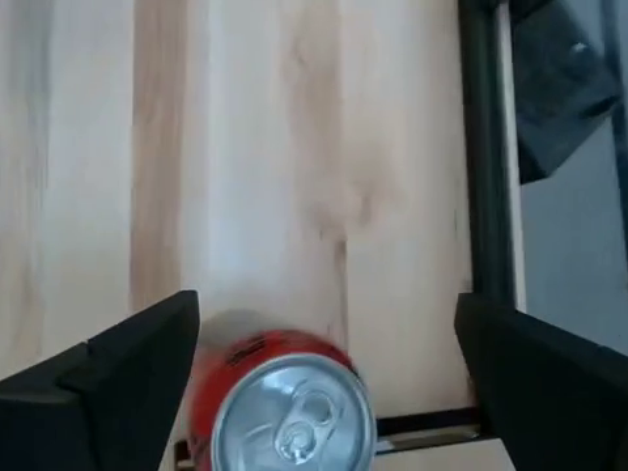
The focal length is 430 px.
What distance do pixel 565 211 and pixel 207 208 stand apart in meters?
1.50

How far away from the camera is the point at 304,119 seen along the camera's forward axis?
279 mm

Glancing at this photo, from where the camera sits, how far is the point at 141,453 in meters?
0.08

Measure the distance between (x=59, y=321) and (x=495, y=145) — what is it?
302 mm

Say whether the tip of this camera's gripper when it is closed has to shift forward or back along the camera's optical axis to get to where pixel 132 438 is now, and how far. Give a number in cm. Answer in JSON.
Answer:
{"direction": "back", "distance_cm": 3.3}

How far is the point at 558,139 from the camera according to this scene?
2.276ft

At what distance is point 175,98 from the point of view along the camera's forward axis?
253 mm

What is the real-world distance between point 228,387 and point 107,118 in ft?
0.60

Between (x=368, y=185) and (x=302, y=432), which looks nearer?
(x=302, y=432)

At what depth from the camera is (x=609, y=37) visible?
1.62 metres

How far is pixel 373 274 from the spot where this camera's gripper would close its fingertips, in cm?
17.9

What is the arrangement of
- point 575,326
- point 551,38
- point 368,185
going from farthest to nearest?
point 575,326 → point 551,38 → point 368,185

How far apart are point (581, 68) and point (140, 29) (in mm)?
728

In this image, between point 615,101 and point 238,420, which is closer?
point 238,420

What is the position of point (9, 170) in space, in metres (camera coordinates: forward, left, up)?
(0.220, 0.166, 0.035)

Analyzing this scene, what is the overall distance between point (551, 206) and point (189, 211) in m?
1.46

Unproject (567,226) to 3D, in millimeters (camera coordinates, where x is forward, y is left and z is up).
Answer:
(1444, -835, 28)

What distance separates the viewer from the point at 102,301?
230 mm

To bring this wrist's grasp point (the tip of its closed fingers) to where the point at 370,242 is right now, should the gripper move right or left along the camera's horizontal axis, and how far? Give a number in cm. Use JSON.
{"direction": "right", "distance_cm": 3.3}

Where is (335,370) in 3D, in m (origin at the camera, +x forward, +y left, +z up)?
(0.138, -0.007, -0.044)

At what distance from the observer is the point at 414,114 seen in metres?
0.31

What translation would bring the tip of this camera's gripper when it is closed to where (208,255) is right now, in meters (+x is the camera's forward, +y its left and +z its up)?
(0.142, 0.068, 0.007)

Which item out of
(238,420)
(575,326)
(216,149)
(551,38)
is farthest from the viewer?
(575,326)

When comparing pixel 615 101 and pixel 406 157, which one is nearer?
pixel 406 157

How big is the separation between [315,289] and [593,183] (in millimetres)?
1579

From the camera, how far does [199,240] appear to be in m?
0.25

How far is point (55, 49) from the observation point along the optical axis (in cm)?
23.3
